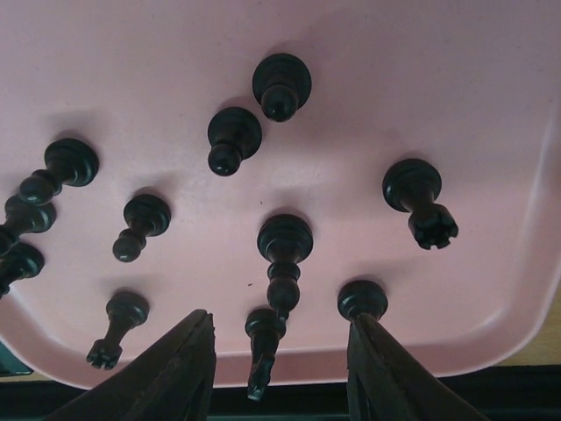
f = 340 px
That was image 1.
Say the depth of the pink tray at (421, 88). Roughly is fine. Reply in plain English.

4in from the camera.

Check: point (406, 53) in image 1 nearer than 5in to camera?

yep

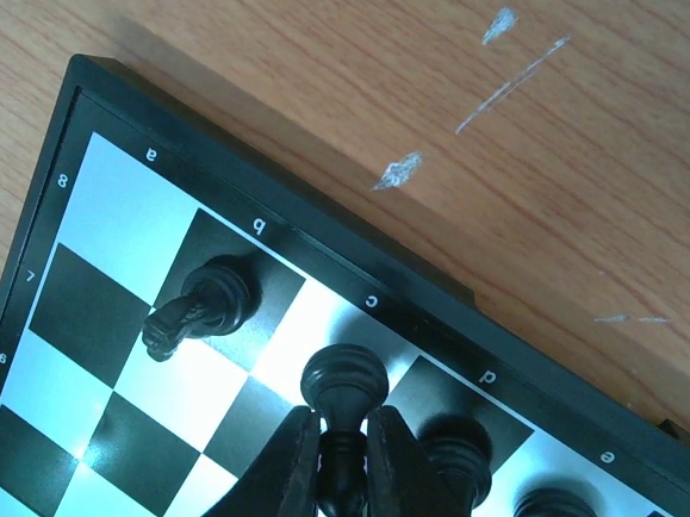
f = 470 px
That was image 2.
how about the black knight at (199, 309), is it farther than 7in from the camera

nope

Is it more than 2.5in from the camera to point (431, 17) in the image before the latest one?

yep

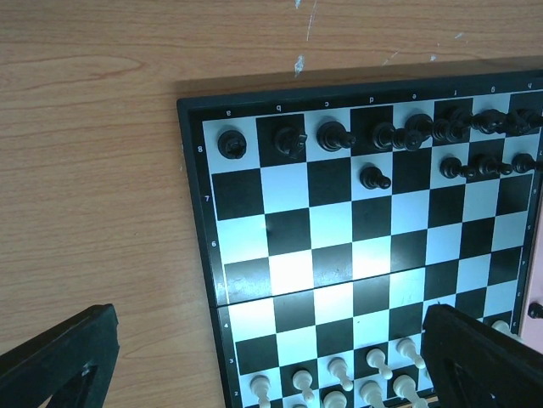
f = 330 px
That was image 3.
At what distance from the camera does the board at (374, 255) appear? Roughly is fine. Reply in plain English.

10in, roughly.

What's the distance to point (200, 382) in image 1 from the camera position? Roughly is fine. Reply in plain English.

Around 3in.

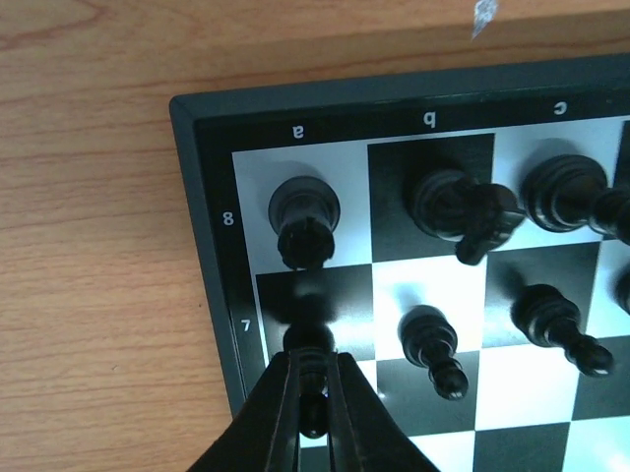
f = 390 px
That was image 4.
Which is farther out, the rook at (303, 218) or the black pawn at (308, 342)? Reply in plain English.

It's the black pawn.

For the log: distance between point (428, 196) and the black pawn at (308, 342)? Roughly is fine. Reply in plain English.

roughly 2in

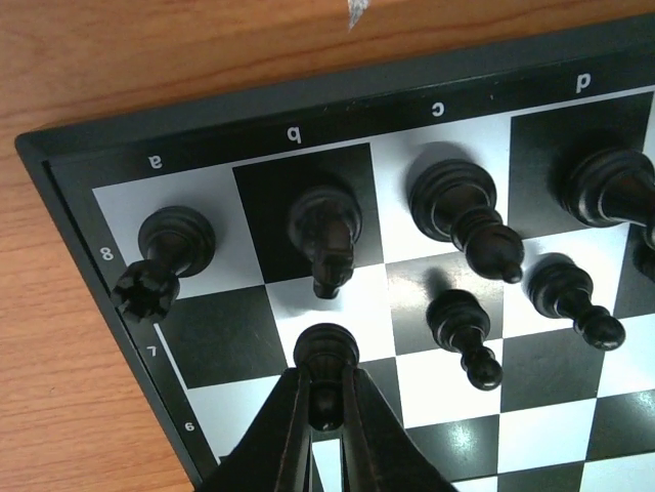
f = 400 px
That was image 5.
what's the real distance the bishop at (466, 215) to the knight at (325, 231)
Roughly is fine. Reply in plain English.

My estimate is 1in.

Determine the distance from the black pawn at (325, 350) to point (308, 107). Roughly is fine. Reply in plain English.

Straight line: 2in.

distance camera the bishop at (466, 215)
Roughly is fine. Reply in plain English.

Estimated at 3in.

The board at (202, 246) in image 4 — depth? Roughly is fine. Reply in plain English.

I'd estimate 4in.

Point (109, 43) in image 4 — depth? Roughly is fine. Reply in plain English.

It's roughly 4in from the lens.

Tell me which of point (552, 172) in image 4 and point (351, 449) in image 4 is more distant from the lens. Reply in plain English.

Point (552, 172) in image 4 sits farther back.

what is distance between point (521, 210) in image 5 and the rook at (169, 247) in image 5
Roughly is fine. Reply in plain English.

Approximately 3in.

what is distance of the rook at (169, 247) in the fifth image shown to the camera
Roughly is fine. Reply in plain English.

Its depth is about 3in.

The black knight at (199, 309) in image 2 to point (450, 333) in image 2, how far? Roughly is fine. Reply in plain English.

Roughly 2in in a straight line.

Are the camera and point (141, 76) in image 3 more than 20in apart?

nope

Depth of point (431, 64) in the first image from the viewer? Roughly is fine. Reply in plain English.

About 4in from the camera.

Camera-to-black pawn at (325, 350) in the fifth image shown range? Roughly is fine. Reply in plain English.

Around 4in.

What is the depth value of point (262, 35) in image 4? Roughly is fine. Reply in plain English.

Close to 4in.

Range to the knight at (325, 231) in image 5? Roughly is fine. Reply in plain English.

That's 3in.

